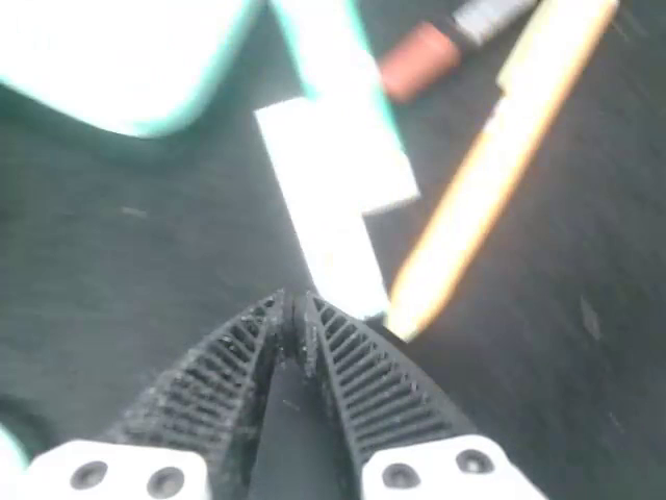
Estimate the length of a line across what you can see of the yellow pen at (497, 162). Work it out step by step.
Real span: about 2.0 cm
Edge pixels: (471, 147), (522, 177)
Apparent span = sqrt((522 - 471)^2 + (177 - 147)^2) = 59 px
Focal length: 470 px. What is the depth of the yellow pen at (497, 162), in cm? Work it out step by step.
Distance = focal length * real span / apparent span = 470 * 2.0 / 59 = 15.9 cm
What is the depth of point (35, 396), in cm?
13.4
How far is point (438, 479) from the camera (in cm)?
7.3
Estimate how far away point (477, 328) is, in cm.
15.3
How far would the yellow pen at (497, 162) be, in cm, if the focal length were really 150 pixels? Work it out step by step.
Distance = focal length * real span / apparent span = 150 * 2.0 / 59 = 5.1 cm
